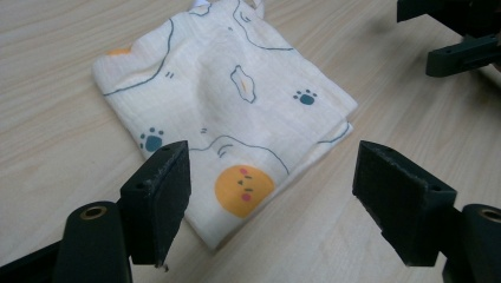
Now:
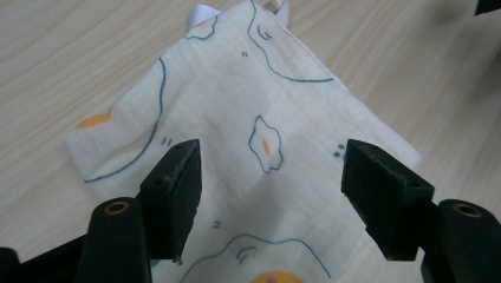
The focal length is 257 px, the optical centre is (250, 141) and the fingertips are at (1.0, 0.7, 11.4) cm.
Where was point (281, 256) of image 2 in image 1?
[252, 155]
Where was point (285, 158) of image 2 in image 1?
[257, 97]
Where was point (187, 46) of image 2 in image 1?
[189, 17]
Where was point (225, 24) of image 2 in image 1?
[216, 8]
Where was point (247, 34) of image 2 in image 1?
[232, 16]
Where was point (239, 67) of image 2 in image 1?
[226, 33]
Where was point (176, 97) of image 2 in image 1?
[179, 45]
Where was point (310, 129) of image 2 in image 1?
[276, 79]
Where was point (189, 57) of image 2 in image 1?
[190, 23]
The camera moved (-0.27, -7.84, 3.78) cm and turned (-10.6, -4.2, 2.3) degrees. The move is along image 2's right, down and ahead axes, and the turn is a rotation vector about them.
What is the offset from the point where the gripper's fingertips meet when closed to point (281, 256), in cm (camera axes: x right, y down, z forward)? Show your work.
In image 1: (252, 155)
Lens distortion: small
Without the rotation = (252, 155) rotated by (10.6, 4.2, -2.3) degrees = (271, 107)
Parallax in y = 107 - 256 = -149 px
Pixels from centre = 107 - 141 = -34 px
Depth = (focal length × move down - pixels from centre × move ahead) / parallax = (257 × (-7.84) - (-34) × 3.78) / (-149) = (-2014.88 - (-128.52)) / (-149) = -1886.36 / (-149) = 12.7 cm
Right of the camera = (x - centre x) × depth / focal length = (281 - 250) × 12.7 / 257 = 1.5 cm
Down from the camera = (y - centre y) × depth / focal length = (256 - 141) × 12.7 / 257 = 5.7 cm
From the fingertips = (right, down, depth) - fingertips = (1.5, 5.7, 12.7) - (1.0, 0.7, 11.4) = (0.5, 5.0, 1.3) cm
Between the fingers? no
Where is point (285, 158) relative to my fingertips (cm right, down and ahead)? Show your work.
In image 1: (257, 97)
Lens distortion: small
Without the rotation = (257, 97) rotated by (10.6, 4.2, -2.3) degrees = (274, 45)
Parallax in y = 45 - 158 = -113 px
Pixels from centre = 45 - 141 = -96 px
Depth = (focal length × move down - pixels from centre × move ahead) / parallax = (257 × (-7.84) - (-96) × 3.78) / (-113) = (-2014.88 - (-362.88)) / (-113) = -1652 / (-113) = 14.6 cm
Right of the camera = (x - centre x) × depth / focal length = (285 - 250) × 14.6 / 257 = 2.0 cm
Down from the camera = (y - centre y) × depth / focal length = (158 - 141) × 14.6 / 257 = 1.0 cm
From the fingertips = (right, down, depth) - fingertips = (2.0, 1.0, 14.6) - (1.0, 0.7, 11.4) = (1.0, 0.3, 3.2) cm
Between the fingers? no
